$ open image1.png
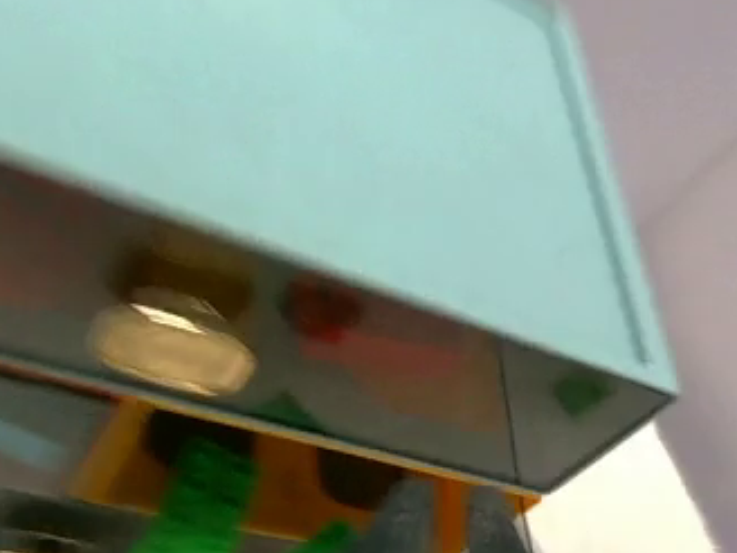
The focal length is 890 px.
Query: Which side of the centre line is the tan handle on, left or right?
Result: left
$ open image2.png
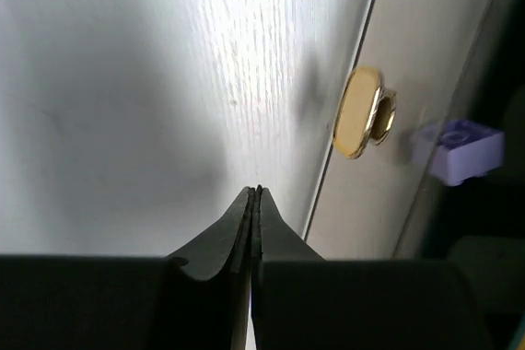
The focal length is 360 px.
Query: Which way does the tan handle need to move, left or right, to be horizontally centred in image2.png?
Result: left
